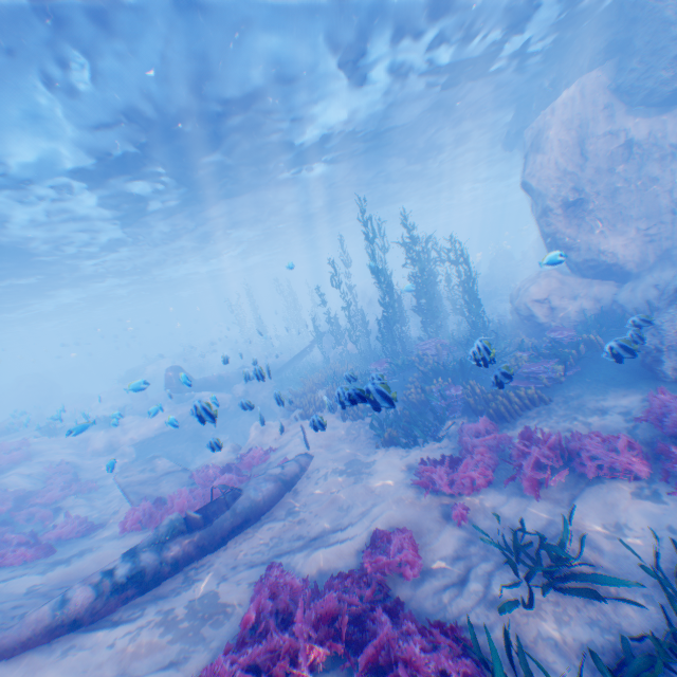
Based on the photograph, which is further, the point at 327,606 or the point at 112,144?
the point at 112,144

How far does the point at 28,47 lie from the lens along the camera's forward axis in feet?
26.9

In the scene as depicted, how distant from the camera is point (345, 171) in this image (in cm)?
2311

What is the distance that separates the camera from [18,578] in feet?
24.8

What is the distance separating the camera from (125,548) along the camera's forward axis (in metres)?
8.41

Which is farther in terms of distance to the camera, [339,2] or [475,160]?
[475,160]

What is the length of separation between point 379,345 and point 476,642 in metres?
21.7

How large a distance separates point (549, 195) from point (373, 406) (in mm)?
12198

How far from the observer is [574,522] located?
19.1ft

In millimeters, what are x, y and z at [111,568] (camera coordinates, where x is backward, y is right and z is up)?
(-6363, -4265, -4325)

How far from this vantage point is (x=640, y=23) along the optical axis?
12.3m

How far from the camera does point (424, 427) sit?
11070 mm

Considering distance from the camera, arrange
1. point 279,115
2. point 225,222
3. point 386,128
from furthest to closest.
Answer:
point 225,222, point 386,128, point 279,115

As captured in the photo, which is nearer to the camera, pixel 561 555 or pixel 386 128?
pixel 561 555

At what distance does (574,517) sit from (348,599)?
412 cm

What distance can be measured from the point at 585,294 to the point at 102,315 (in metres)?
69.9

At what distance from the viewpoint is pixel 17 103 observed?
9.73 meters

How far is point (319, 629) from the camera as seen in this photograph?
4.91 metres

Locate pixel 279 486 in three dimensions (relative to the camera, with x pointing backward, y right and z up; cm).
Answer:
(-958, -166, -418)

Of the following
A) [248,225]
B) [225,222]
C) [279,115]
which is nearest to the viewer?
[279,115]

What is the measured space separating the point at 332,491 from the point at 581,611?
5724mm

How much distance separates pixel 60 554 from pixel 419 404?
1144 centimetres

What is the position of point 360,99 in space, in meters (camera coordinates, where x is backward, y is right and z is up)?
(-14.73, 0.94, 10.38)
